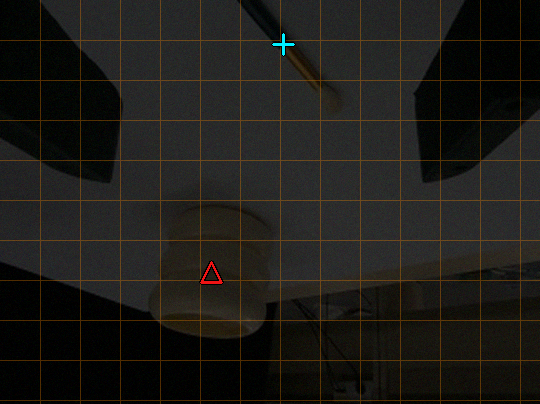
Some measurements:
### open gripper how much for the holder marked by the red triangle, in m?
Something like 0.098 m.

